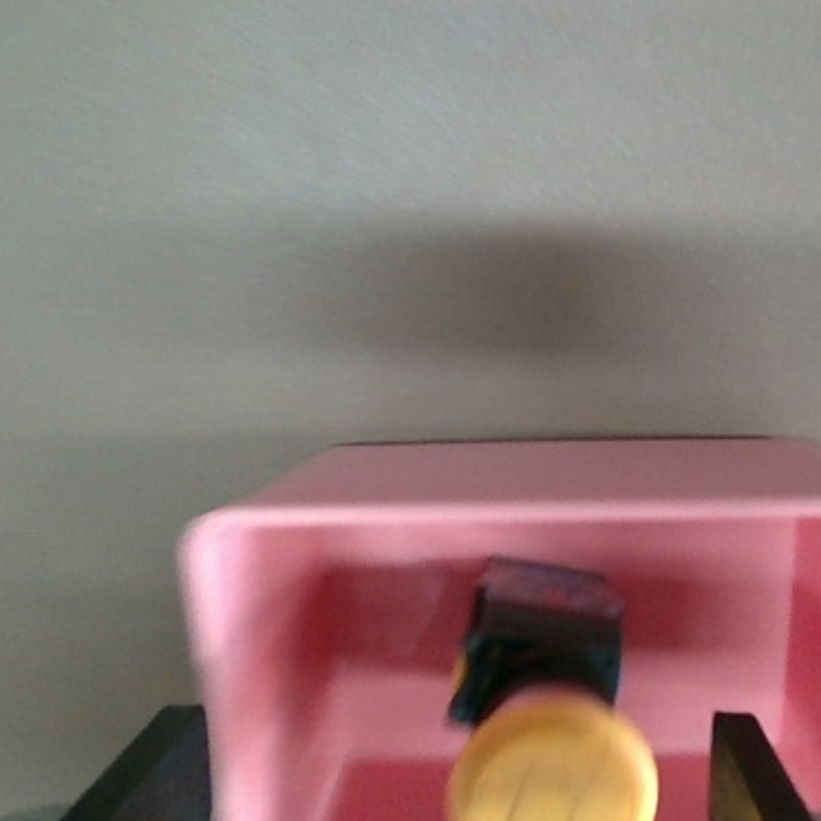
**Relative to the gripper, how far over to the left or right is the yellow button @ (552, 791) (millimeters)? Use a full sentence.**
The horizontal offset in the image from the tool tip to the yellow button @ (552, 791) is 16 mm right.

